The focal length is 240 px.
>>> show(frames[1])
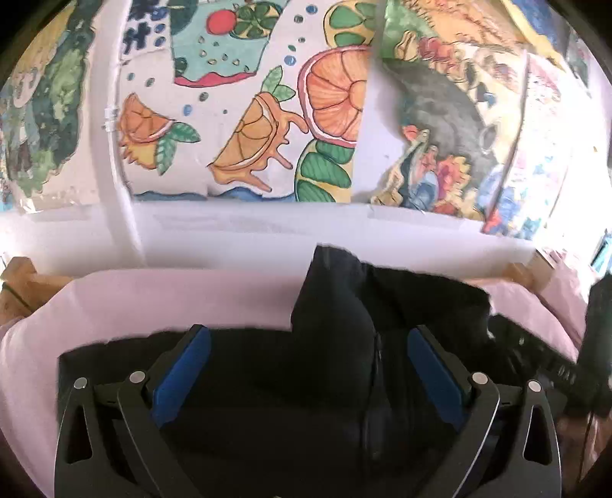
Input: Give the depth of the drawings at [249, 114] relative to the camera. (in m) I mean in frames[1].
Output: The photo places the drawings at [249, 114] at a depth of 0.187 meters.
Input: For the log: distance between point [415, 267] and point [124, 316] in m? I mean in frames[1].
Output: The direct distance between point [415, 267] and point [124, 316] works out to 0.410 meters.
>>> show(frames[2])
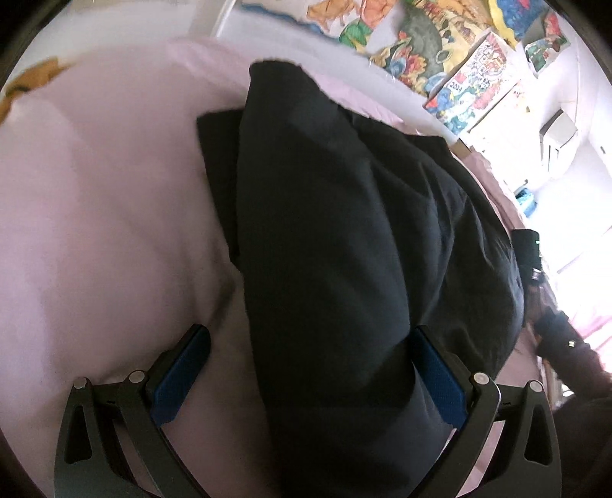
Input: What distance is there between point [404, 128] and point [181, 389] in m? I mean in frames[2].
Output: In the real scene, point [404, 128] and point [181, 389] are separated by 0.600 meters, point to point.
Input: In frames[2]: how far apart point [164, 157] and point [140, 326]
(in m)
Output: The segment joining point [164, 157] and point [140, 326] has a length of 0.097 meters.
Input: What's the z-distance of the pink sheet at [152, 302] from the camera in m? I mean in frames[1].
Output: The range from the camera to the pink sheet at [152, 302] is 0.191 meters.
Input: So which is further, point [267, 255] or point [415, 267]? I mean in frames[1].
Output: Of point [267, 255] and point [415, 267], the one sitting further away is point [415, 267].
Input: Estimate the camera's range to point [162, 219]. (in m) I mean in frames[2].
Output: The distance between the lens and point [162, 219] is 0.100 meters.
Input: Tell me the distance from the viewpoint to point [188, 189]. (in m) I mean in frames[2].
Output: The range from the camera to point [188, 189] is 0.117 meters.
